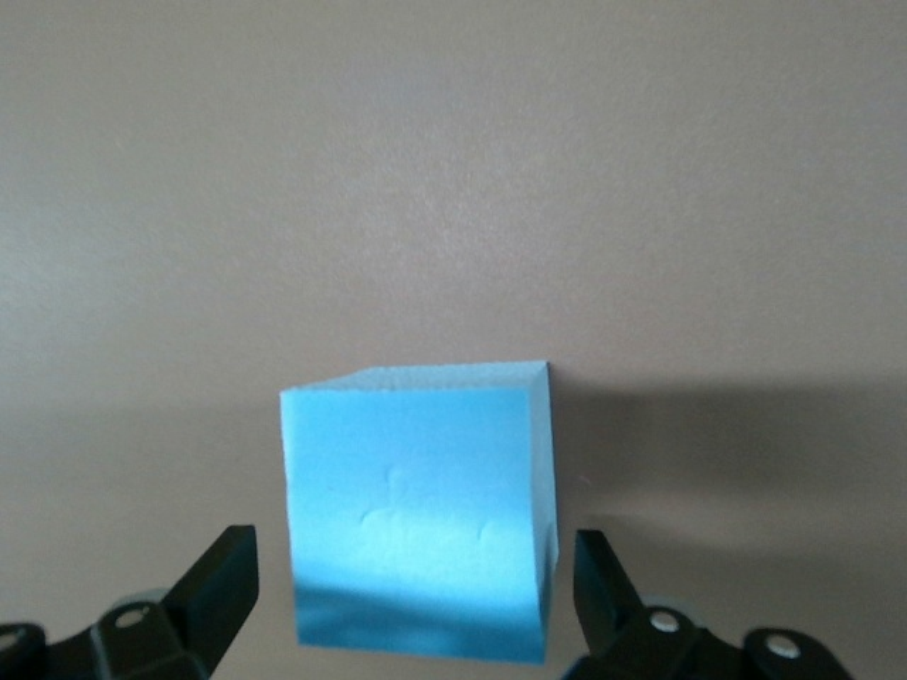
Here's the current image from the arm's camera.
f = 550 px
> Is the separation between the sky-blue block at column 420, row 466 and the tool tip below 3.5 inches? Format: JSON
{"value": true}
